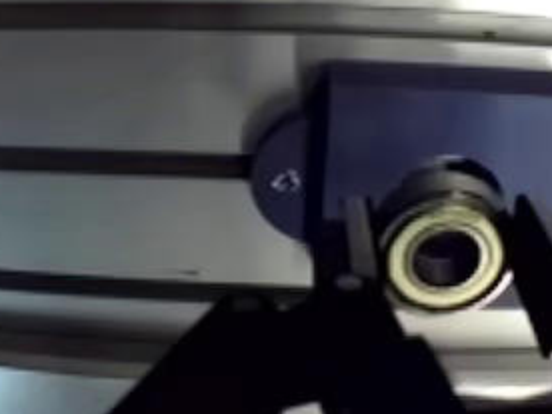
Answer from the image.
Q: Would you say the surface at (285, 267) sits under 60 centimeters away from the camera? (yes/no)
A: Yes.
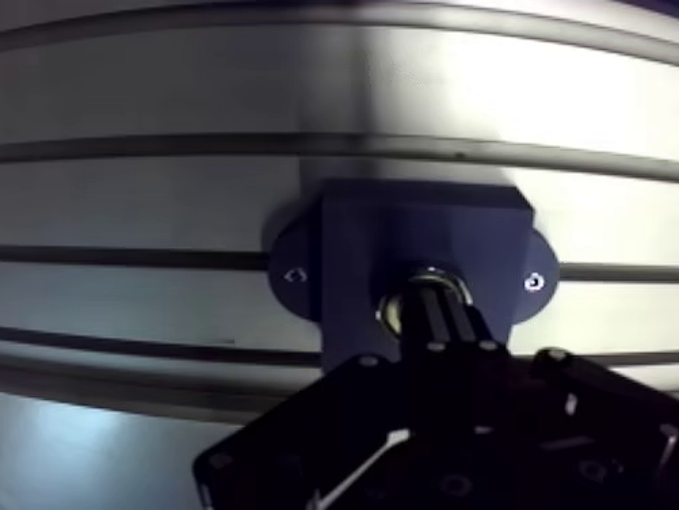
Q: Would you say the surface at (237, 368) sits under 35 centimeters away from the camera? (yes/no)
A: Yes.
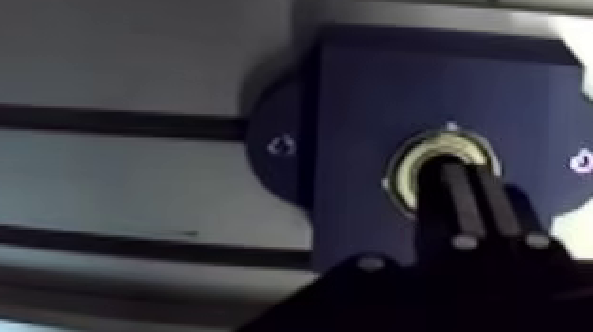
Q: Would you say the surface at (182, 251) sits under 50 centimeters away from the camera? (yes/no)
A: Yes.
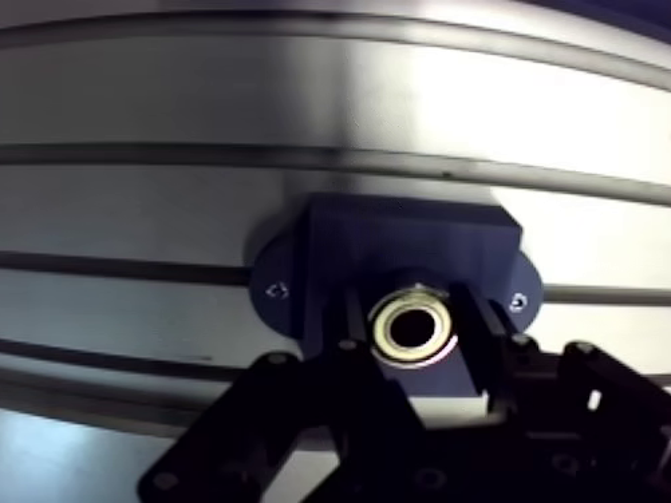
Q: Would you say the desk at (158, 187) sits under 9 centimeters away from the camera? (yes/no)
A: No.
